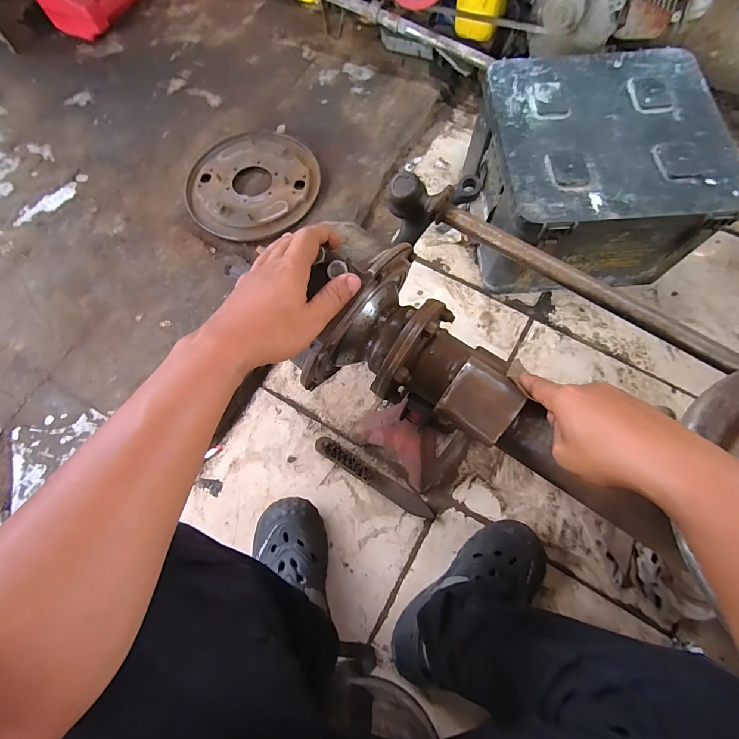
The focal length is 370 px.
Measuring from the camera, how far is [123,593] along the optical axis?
0.632 feet

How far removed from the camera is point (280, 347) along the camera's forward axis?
0.280m

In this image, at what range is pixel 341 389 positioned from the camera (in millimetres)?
716

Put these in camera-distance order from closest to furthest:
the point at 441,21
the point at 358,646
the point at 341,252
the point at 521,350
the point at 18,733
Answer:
the point at 18,733 < the point at 341,252 < the point at 358,646 < the point at 521,350 < the point at 441,21

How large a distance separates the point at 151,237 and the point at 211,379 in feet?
2.378

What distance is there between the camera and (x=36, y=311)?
2.446ft

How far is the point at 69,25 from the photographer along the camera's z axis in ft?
2.921

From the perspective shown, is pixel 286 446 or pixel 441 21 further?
pixel 441 21

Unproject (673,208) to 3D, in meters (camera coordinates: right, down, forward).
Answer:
(0.460, -0.244, 0.561)

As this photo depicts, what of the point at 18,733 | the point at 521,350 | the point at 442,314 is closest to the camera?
the point at 18,733

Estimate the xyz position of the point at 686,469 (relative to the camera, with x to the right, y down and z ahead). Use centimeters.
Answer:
(18.1, 5.7, 21.2)

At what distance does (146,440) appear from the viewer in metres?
0.223

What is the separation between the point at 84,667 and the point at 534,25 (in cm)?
111.6

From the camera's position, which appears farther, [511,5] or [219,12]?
[219,12]

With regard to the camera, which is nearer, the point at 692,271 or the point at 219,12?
the point at 692,271

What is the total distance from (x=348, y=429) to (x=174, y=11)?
119.7 centimetres

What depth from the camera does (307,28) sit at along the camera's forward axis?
956mm

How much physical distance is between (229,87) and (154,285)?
1.831 ft

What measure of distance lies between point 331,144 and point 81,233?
0.586 meters

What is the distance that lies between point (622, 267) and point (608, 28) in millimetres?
462

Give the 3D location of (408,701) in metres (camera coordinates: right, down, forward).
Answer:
(0.056, 0.480, 0.535)

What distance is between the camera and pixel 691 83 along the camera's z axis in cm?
63.1

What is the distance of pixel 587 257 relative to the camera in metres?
0.669
